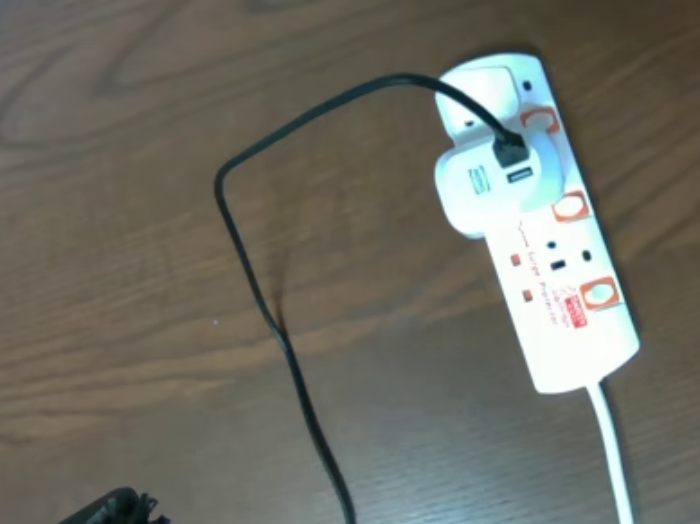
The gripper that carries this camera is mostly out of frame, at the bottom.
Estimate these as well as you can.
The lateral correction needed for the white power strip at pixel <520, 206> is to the right.
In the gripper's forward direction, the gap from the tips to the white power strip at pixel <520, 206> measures 9.3 inches.
